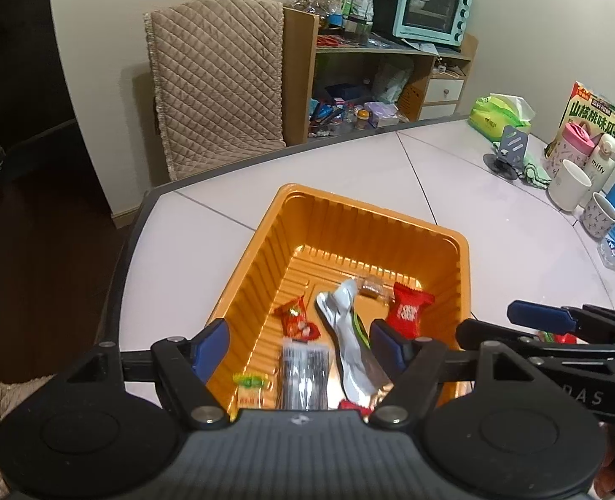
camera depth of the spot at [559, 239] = 17.4 inches.
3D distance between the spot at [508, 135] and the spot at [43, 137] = 115.9 inches.
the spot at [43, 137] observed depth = 69.6 inches.
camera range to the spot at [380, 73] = 48.7 inches.
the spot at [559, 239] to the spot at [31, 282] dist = 74.0 inches.
